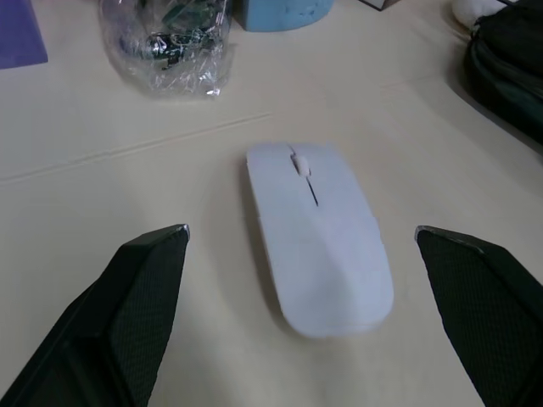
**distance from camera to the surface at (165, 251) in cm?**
8.2

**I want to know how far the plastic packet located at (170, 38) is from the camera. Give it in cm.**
24.4

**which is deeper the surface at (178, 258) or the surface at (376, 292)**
surface at (376, 292)

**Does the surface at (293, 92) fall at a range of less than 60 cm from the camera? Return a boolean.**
True

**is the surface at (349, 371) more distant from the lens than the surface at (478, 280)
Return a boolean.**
True

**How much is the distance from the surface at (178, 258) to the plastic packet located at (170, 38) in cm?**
21.0

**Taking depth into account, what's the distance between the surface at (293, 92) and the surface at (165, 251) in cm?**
20.4

